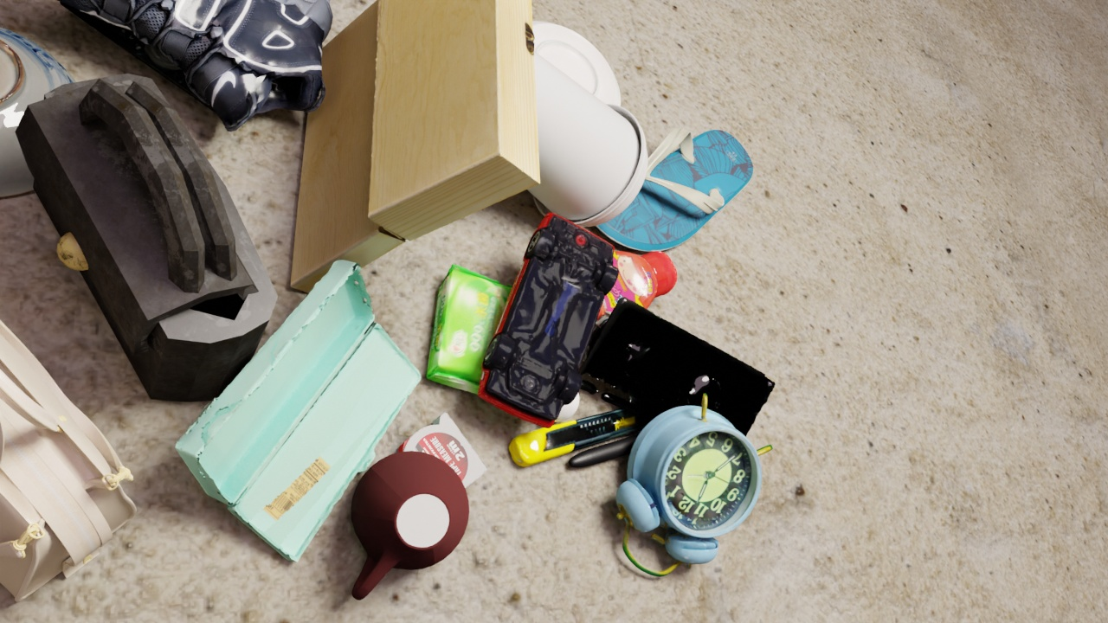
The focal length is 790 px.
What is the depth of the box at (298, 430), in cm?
58.7
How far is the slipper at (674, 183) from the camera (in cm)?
91.2
